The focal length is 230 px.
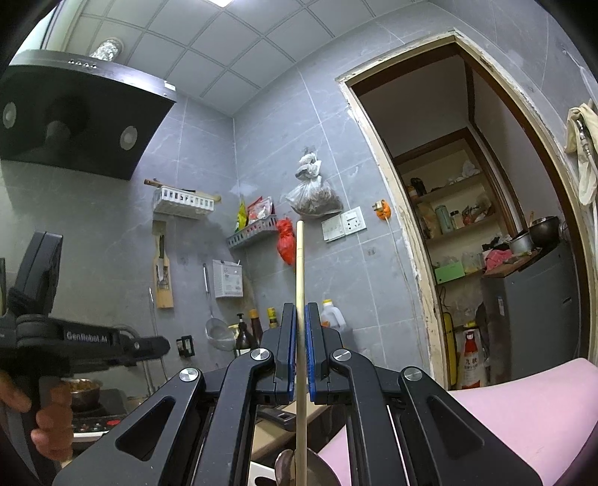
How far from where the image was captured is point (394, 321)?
2.306 ft

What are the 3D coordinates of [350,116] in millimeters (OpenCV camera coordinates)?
(237, -581, 867)

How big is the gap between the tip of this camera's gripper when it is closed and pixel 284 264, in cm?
88.3

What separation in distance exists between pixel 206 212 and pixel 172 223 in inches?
6.25

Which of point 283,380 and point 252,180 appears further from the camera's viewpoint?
point 252,180

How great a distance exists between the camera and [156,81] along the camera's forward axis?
1.557 ft

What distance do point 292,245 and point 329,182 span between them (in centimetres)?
29.5

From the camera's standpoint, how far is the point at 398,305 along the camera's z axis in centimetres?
70.3

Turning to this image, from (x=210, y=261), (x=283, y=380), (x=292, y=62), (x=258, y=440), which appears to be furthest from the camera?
(x=292, y=62)

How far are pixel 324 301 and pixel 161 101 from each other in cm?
84.1

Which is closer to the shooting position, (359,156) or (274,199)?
(359,156)

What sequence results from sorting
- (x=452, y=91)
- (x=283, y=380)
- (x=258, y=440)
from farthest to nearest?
(x=452, y=91)
(x=258, y=440)
(x=283, y=380)

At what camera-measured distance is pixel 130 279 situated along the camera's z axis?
2.179ft

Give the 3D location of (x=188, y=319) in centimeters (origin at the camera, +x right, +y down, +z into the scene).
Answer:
(-42.2, 27.4, 80.1)

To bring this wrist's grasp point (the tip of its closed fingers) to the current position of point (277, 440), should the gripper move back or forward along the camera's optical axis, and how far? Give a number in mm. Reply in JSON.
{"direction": "forward", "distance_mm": 190}

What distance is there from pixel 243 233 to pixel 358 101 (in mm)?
829

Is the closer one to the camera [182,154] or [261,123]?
[182,154]

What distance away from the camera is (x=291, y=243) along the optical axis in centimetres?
91.9

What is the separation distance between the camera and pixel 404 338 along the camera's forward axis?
672mm

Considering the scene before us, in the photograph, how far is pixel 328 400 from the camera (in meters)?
0.06

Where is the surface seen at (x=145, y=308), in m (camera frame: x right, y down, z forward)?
(-0.540, 0.211, 0.679)

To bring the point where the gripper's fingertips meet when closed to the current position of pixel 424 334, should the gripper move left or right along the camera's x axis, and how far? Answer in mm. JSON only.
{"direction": "right", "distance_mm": 421}

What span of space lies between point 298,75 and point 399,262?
118.3cm

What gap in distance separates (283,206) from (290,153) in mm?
271

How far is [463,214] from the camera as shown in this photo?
5.269 ft

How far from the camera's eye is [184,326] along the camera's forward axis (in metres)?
0.78

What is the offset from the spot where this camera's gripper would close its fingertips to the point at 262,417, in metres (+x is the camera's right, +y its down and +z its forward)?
(-0.068, 0.292, 0.233)
